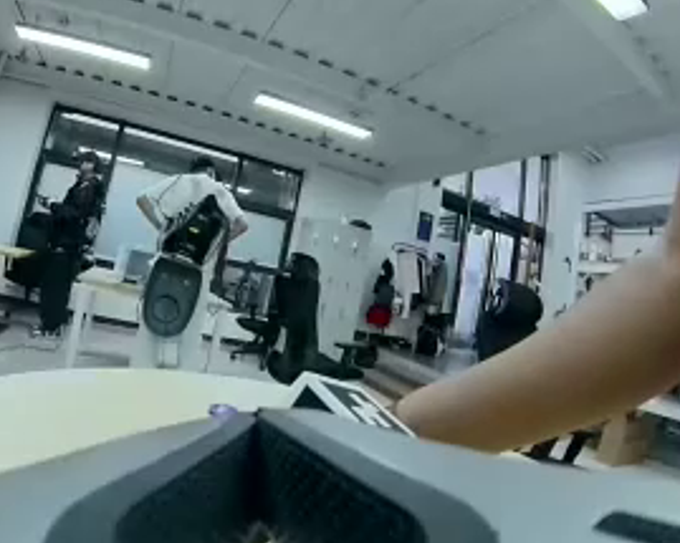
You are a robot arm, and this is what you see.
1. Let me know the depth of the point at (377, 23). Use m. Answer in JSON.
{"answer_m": 2.49}
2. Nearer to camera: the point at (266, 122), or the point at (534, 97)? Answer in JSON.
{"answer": "point at (534, 97)"}
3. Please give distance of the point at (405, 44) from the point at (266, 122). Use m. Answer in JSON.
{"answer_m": 2.53}
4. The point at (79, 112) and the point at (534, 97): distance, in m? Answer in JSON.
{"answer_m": 5.07}
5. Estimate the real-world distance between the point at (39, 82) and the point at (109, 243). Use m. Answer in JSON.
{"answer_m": 2.25}
